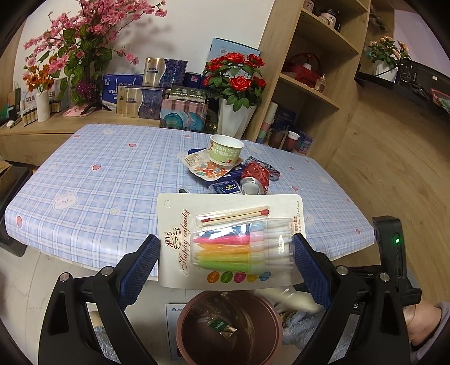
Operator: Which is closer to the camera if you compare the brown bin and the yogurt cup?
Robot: yogurt cup
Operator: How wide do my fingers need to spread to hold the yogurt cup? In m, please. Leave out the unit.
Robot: 0.075
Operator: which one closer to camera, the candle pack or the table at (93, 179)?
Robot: candle pack
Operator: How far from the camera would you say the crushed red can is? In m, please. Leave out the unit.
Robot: 0.413
